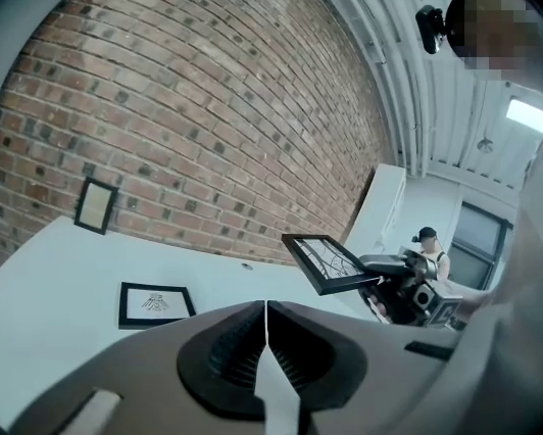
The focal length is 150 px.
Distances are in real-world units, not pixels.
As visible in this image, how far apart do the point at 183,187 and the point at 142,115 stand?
0.27 metres

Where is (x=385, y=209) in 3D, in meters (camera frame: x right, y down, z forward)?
(1.003, -0.077, 1.205)

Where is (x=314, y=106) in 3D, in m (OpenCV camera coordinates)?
(0.236, -0.592, 0.723)

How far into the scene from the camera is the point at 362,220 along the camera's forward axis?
51.64 inches

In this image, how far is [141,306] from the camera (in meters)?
0.21

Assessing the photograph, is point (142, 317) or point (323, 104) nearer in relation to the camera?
point (142, 317)

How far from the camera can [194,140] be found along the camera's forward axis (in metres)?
0.46

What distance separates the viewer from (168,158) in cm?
42.8

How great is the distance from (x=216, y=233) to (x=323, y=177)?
28.32 inches

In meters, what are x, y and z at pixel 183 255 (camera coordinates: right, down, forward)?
(-0.317, 0.136, 0.495)

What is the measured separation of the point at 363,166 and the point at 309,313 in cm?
154.5

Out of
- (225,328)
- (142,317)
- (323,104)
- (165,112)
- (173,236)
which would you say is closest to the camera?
(225,328)

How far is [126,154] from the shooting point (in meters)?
0.34

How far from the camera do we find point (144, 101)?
0.32m

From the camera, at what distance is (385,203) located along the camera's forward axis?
1.22 m

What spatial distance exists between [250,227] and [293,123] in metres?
0.54

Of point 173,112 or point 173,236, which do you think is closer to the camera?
point 173,112

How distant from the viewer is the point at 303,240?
0.970 ft

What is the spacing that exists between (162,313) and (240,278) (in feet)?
1.11

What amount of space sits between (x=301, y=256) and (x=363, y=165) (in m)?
1.42

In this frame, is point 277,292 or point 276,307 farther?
point 277,292

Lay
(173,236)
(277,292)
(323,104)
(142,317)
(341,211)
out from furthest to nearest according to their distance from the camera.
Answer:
(341,211) > (323,104) > (277,292) > (173,236) > (142,317)

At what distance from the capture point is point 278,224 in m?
0.84
